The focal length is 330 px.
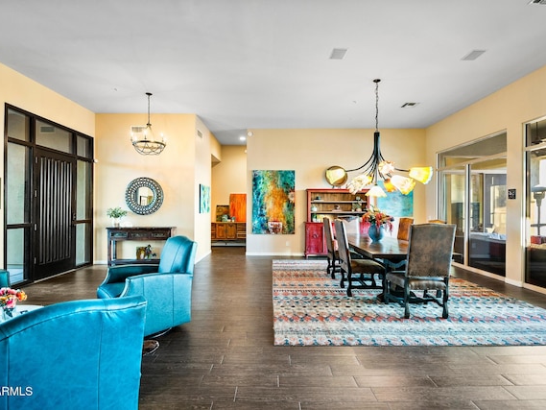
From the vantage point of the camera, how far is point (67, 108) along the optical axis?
626 cm

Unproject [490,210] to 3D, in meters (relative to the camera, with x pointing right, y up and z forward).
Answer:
(4.08, -0.11, 6.18)

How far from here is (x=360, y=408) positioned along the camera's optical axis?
2071 millimetres

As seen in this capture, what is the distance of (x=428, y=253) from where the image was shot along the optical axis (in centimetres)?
364

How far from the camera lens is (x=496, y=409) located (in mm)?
2066

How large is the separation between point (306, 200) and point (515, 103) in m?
4.68

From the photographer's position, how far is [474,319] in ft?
12.0

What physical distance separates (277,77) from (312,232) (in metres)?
4.13

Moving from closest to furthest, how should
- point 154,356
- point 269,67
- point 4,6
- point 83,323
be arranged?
point 83,323
point 154,356
point 4,6
point 269,67

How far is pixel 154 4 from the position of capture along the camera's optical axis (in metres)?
3.26

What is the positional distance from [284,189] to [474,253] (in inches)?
175

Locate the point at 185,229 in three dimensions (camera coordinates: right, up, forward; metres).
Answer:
(-1.92, -0.53, 7.20)

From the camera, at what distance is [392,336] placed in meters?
3.18

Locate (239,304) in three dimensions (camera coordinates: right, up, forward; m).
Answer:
(-0.43, -1.28, 4.20)

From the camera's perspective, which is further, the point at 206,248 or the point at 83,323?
the point at 206,248

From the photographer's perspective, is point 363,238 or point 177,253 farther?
point 363,238

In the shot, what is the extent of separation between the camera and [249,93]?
5883 mm

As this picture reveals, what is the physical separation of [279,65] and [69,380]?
448 cm

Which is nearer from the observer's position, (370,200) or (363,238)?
(363,238)

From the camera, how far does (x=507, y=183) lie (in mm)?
5648

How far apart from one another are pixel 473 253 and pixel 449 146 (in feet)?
7.92

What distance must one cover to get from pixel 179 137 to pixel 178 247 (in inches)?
171

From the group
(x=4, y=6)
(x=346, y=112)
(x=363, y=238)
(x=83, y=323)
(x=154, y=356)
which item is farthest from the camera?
(x=346, y=112)
